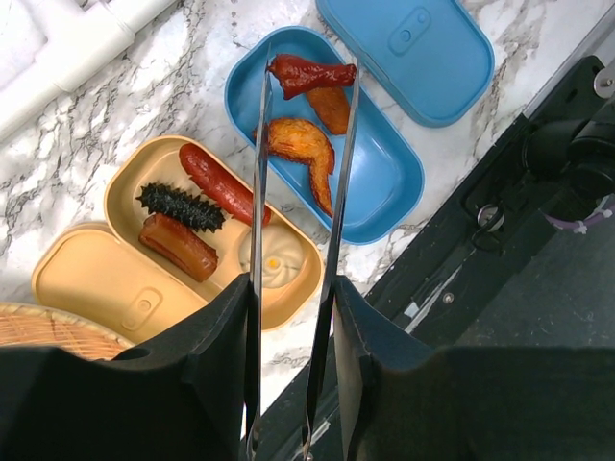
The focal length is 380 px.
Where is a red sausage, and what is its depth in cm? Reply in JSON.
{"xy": [216, 182], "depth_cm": 31.5}
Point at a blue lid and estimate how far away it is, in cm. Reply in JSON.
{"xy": [424, 48], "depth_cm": 34.5}
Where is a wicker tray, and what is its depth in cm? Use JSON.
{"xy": [26, 326], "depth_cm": 31.9}
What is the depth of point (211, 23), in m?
0.317
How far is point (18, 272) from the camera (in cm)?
33.3
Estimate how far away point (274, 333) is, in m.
0.389
